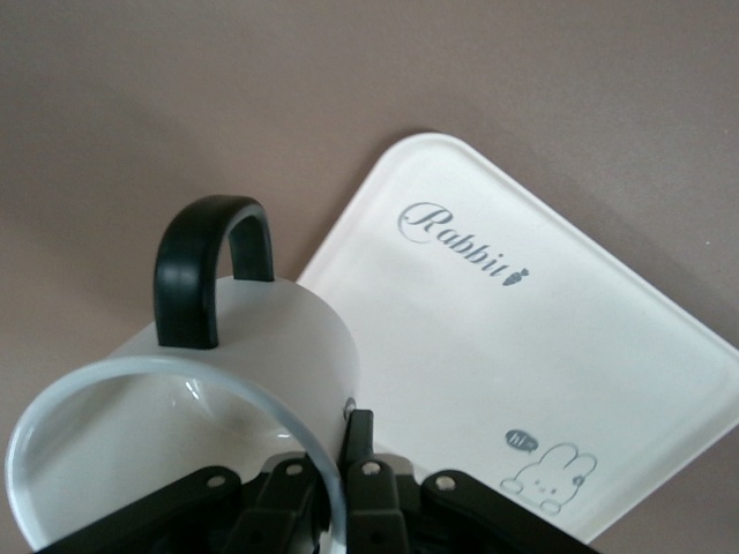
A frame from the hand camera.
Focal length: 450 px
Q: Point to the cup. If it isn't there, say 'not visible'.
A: [173, 416]
